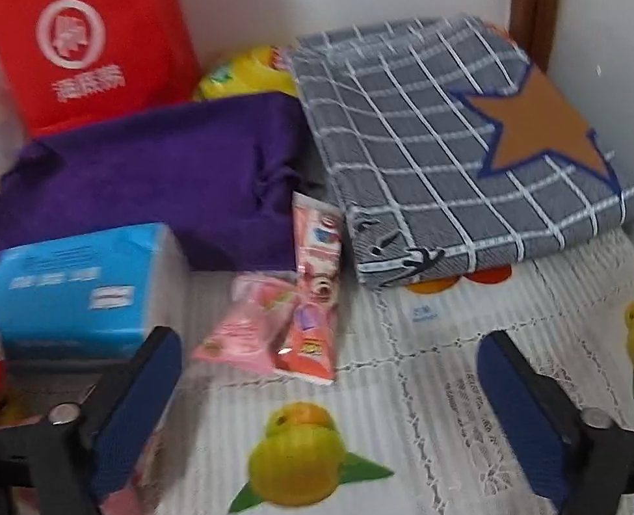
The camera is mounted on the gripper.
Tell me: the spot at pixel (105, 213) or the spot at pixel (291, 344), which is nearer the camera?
The spot at pixel (291, 344)
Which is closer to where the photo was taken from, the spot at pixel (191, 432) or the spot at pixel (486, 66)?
The spot at pixel (191, 432)
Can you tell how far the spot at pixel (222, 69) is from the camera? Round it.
42 cm
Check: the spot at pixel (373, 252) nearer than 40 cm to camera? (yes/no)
Yes
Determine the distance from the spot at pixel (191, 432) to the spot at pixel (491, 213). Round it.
25 cm
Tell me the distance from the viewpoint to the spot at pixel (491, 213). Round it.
27 cm
